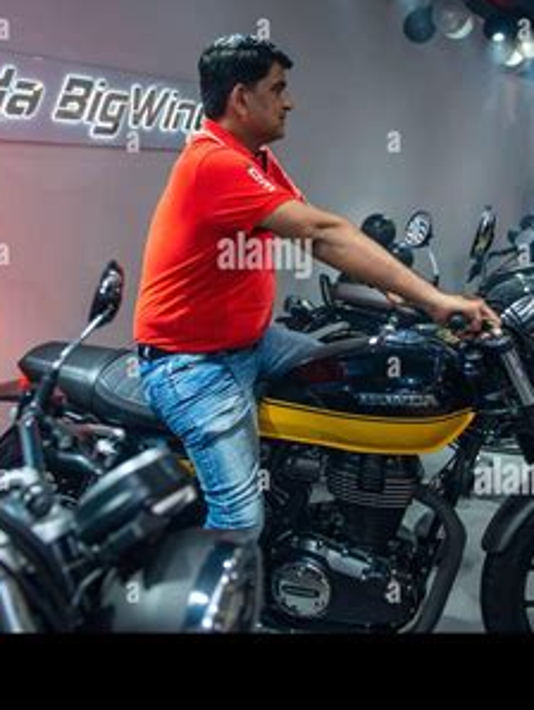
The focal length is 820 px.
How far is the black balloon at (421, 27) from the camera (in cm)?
614.1
